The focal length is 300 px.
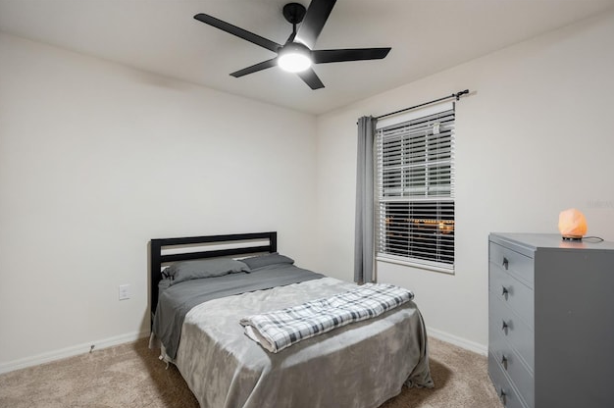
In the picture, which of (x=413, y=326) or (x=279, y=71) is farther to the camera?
(x=279, y=71)

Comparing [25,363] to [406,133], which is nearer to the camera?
[25,363]

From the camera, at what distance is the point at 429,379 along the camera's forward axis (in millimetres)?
2097

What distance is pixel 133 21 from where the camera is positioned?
7.02ft

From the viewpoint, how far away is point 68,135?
8.38 ft

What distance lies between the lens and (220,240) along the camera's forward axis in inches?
132

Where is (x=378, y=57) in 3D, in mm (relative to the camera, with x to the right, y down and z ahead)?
(475, -980, 1988)

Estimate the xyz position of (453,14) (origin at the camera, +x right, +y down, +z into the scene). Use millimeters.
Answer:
(1008, -1305, 2045)

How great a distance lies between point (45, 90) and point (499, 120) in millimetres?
3793

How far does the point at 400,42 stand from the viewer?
94.5 inches

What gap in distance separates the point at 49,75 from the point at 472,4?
3.27m

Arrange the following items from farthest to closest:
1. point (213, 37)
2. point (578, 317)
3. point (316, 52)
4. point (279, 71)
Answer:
1. point (279, 71)
2. point (213, 37)
3. point (316, 52)
4. point (578, 317)

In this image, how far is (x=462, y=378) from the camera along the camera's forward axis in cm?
221

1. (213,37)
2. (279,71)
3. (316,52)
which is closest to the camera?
(316,52)

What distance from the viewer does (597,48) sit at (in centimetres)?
205

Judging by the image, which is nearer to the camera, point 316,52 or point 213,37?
point 316,52

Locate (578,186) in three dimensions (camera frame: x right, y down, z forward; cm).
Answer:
(193, -12, 211)

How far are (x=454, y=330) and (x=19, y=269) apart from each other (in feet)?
12.3

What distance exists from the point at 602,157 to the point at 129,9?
11.0 feet

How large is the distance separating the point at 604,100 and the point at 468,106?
91 cm

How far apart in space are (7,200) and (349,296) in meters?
2.71

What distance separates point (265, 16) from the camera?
6.74 feet

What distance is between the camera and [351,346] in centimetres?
165
